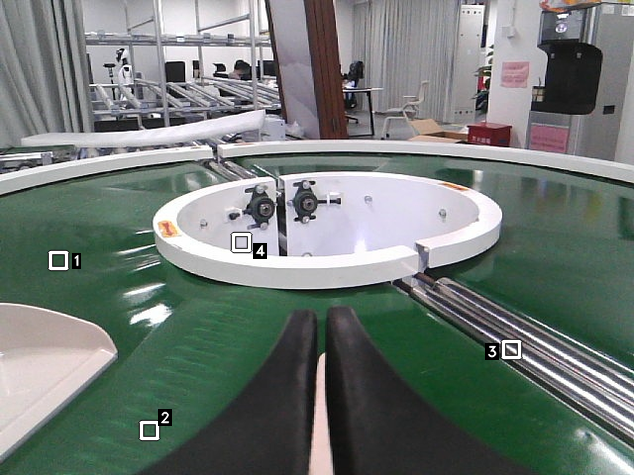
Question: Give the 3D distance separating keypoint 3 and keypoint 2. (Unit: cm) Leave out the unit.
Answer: 37.4

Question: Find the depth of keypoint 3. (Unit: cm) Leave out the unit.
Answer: 53.6

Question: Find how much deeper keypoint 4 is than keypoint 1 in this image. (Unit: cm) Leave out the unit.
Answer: 31.7

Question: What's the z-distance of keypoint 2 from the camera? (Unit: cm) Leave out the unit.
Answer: 42.2

